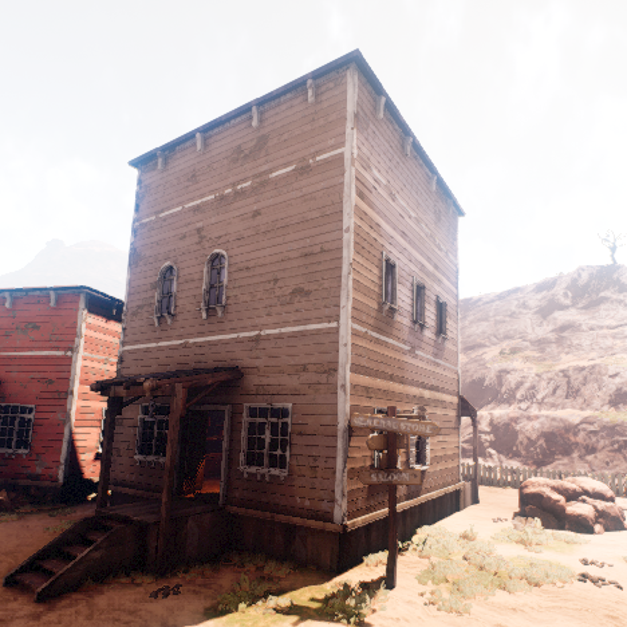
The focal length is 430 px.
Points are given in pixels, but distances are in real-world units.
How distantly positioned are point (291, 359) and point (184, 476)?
4354 mm

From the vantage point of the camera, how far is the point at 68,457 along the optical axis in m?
13.4

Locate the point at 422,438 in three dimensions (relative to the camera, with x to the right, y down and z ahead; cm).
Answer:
(313, 358, 1174)

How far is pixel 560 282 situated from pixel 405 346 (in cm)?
4609

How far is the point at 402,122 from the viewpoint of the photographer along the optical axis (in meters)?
12.1

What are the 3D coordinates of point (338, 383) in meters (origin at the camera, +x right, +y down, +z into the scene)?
(0.53, 1.46, 8.66)

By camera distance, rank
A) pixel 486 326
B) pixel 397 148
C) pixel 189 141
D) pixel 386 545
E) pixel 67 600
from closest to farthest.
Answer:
1. pixel 67 600
2. pixel 386 545
3. pixel 397 148
4. pixel 189 141
5. pixel 486 326

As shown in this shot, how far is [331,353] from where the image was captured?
8.97 metres

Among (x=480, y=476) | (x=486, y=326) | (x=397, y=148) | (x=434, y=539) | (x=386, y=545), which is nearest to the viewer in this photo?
(x=386, y=545)

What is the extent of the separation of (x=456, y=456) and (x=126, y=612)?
11008mm

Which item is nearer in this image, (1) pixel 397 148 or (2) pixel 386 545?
(2) pixel 386 545

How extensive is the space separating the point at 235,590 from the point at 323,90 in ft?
35.7

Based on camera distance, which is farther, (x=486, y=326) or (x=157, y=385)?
(x=486, y=326)

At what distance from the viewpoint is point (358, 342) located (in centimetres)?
923

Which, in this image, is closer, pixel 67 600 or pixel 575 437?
pixel 67 600

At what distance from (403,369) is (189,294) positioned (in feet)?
20.2

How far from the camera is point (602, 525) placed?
11291 millimetres

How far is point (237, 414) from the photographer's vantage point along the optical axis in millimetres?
10104

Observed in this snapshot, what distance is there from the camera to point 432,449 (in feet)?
40.2

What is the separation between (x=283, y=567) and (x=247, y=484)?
2038mm

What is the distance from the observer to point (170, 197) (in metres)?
13.6

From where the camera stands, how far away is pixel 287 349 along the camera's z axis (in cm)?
968

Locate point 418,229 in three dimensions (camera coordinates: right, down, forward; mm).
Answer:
(3193, -2466, 13034)
